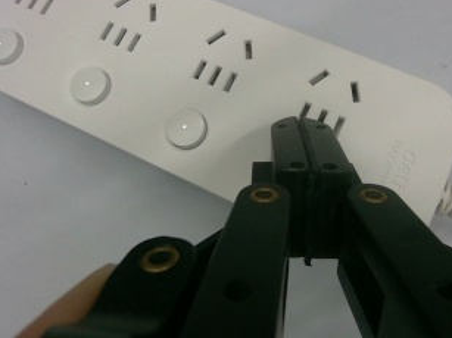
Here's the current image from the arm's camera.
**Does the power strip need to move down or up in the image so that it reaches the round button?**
Down.

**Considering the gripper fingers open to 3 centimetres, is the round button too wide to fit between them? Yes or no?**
No.

